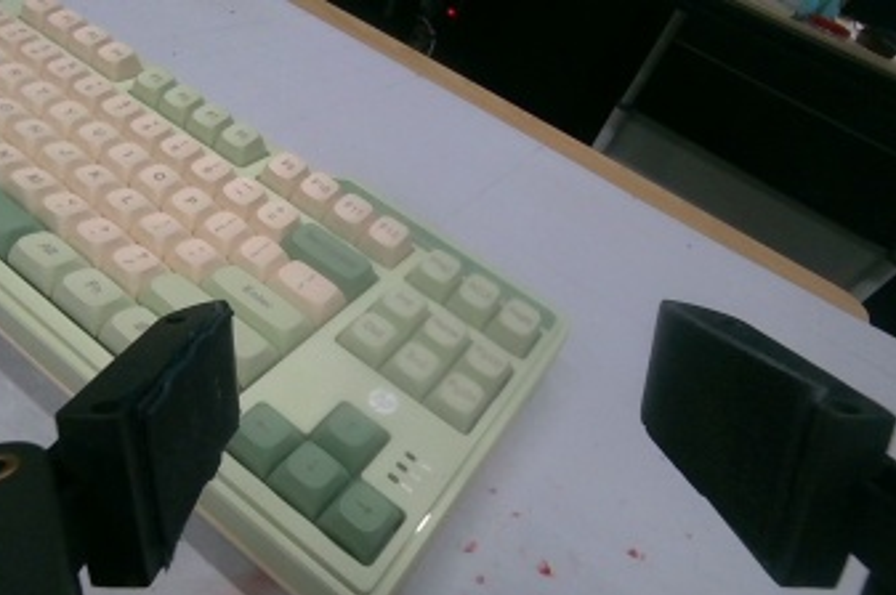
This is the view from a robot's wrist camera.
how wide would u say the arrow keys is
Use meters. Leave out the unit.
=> 0.017
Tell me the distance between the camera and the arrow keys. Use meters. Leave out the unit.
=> 0.166
